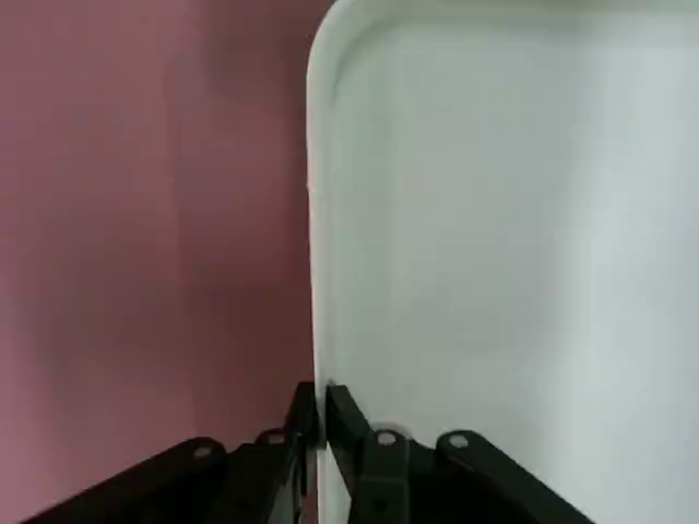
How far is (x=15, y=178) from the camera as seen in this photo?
150mm

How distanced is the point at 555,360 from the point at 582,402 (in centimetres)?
2.1

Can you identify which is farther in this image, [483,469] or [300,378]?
[300,378]

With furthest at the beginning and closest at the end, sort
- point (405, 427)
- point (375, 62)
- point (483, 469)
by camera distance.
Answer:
point (405, 427), point (375, 62), point (483, 469)

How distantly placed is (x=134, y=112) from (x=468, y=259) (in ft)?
0.426

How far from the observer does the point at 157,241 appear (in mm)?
162

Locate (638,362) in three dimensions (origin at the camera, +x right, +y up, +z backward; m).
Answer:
(0.111, -0.037, -0.163)

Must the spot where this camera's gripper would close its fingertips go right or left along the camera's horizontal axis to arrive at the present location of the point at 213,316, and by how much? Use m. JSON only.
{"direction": "left", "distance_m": 0.048}

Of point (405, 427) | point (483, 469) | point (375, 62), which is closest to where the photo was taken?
point (483, 469)

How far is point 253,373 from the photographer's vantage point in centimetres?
18.0

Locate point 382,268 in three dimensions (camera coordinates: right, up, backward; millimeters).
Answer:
(11, 0, -152)

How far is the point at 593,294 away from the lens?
158mm

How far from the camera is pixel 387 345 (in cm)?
15.6

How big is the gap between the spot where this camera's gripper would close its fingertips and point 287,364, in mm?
32

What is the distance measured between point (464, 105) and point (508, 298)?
71 mm

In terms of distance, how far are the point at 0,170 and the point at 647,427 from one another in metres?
0.262

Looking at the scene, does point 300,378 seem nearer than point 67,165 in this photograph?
No

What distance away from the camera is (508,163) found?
149 mm

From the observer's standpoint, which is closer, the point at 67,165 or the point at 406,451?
the point at 406,451

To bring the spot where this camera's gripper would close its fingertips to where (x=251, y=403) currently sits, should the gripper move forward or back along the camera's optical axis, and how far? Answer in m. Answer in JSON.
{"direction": "forward", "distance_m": 0.028}

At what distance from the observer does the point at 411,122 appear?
146 mm

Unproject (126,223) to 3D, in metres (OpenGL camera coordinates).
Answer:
(-0.085, 0.017, -0.159)

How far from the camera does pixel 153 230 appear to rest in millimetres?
161

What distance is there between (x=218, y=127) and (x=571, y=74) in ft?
0.415

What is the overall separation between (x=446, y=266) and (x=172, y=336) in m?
0.113

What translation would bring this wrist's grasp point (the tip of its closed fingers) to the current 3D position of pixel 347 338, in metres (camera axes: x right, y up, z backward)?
(0.007, 0.025, 0.001)

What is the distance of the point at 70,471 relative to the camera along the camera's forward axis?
0.181m
